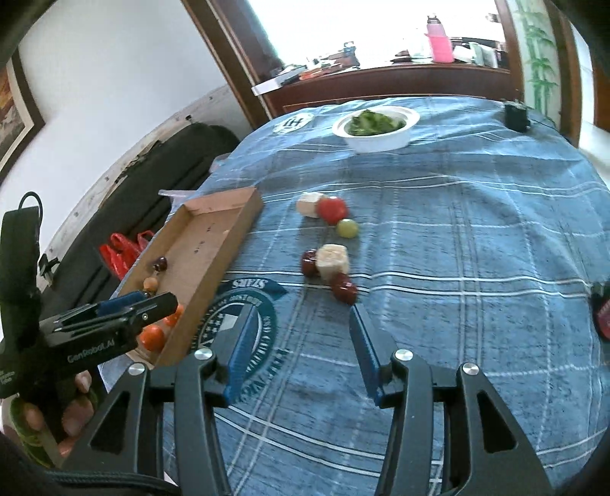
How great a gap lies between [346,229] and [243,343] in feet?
0.62

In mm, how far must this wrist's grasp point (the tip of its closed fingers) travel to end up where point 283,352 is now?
85

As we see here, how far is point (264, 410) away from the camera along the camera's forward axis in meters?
0.16

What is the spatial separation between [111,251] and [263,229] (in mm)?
976

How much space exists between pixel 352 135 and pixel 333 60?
0.79 meters

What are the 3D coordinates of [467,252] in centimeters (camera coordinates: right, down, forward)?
(15.7, 0.0, 18.4)

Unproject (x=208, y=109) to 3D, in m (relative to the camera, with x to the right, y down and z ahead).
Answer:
(-0.633, -0.961, 1.287)

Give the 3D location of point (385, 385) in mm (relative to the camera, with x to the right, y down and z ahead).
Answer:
(28, 44, 65)

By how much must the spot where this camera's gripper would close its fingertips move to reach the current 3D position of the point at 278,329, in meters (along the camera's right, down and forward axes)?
(-0.023, 0.036, 0.083)

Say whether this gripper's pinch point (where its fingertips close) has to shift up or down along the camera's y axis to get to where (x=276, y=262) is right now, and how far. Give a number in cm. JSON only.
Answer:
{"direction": "up", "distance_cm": 2.4}

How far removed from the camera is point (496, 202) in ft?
0.64

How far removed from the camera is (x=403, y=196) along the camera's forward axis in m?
0.26

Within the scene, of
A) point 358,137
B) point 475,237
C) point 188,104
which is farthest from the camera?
point 188,104

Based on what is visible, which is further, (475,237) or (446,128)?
(446,128)

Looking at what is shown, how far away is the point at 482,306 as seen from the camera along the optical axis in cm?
14.7

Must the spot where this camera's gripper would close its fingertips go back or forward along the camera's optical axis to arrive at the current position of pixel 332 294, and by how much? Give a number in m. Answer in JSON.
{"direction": "forward", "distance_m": 0.084}

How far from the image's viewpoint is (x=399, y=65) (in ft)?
1.79

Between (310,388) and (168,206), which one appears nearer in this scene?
(310,388)

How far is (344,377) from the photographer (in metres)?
0.16

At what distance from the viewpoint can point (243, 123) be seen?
146.2 cm

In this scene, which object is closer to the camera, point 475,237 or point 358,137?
point 475,237

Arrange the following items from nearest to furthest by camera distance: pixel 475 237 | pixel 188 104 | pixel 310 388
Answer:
1. pixel 310 388
2. pixel 475 237
3. pixel 188 104

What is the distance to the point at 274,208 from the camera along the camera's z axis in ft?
1.15

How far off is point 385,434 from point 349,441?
0.03 meters

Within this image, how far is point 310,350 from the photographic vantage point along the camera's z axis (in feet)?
0.61

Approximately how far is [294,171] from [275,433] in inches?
14.44

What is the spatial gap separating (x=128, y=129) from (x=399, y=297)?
5.180ft
